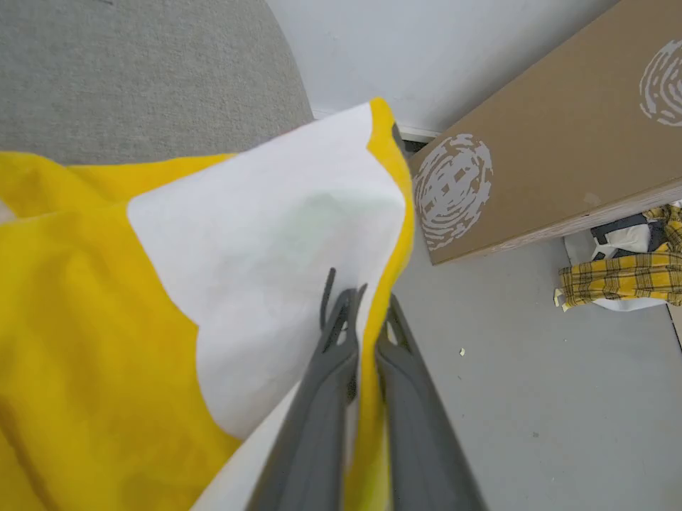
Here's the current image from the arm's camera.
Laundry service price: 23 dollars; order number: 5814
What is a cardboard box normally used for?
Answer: It is used for storing, packing or carrying things.
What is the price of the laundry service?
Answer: 23 dollars
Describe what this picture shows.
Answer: A gripper holds a piece of yellow and white fabric above a grey floor, with a brown cardboard box and a pile of cloth, some of it yellow plaid, in the background.
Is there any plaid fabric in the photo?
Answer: Yes, yellow plaid fabric.
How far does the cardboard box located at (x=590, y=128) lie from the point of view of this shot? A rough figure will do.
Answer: It's 37 cm away.
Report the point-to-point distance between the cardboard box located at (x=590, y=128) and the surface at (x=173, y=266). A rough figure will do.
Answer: Looks like 44 cm.
